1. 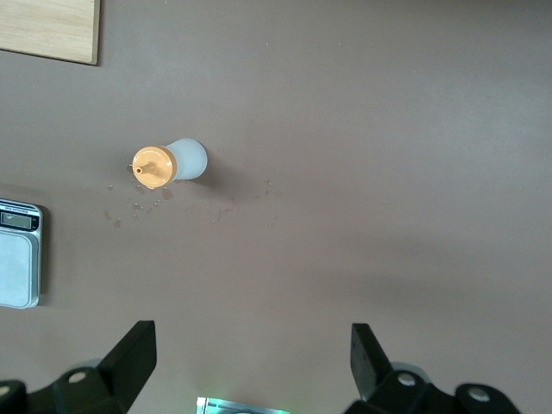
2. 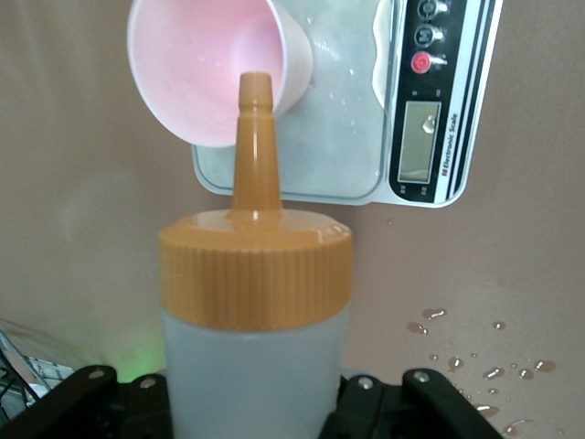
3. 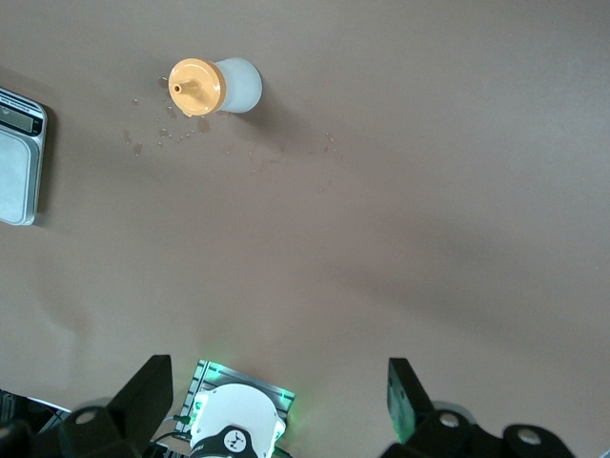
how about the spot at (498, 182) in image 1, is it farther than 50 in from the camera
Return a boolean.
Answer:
False
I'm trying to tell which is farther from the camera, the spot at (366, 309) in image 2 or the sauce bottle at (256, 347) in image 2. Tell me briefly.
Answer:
It's the spot at (366, 309) in image 2.
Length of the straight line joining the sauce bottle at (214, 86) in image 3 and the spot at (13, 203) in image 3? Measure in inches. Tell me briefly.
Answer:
Roughly 17.0 in in a straight line.
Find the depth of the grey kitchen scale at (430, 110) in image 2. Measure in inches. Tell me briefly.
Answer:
About 8.9 in from the camera.
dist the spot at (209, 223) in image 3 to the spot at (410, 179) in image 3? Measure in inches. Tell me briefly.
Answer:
Best guess: 12.4 in.
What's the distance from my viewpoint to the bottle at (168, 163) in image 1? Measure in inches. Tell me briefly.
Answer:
Estimated at 16.8 in.
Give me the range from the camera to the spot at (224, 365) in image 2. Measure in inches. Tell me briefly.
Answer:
Roughly 3.0 in from the viewpoint.
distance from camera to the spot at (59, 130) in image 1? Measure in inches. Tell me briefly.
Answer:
Roughly 22.9 in.
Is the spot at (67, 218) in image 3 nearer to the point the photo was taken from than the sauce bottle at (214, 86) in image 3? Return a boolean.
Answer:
False
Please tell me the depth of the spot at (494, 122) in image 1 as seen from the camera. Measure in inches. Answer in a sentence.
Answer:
The camera is 22.0 in from the spot at (494, 122) in image 1.
